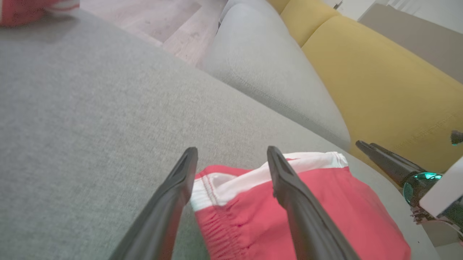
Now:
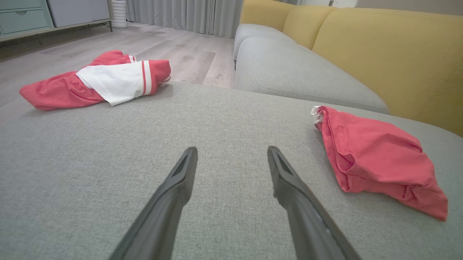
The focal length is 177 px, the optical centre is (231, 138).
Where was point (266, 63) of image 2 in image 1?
[249, 42]
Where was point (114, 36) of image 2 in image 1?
out of view
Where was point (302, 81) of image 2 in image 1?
[281, 84]
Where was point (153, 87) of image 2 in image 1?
[11, 13]
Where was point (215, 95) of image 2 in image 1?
[145, 66]
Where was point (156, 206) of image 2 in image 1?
on the gripper
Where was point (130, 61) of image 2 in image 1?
out of view
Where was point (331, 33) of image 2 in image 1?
[326, 39]
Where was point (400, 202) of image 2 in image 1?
out of view
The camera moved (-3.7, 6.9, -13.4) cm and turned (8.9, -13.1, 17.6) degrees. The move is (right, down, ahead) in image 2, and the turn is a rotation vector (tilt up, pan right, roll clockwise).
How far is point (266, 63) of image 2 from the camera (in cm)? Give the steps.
Same point in image 1: (249, 42)
Lens distortion: small
With the camera's turn undone = (249, 42) rotated by (-8.9, 13.1, -17.6) degrees = (263, 66)
Shift in x = 263 - 266 = -3 px, too small to triangulate
Estimated depth ≈ 77.2 cm
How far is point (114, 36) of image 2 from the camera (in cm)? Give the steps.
Same point in image 1: out of view, so can't triangulate
Estimated depth ≈ 217.5 cm
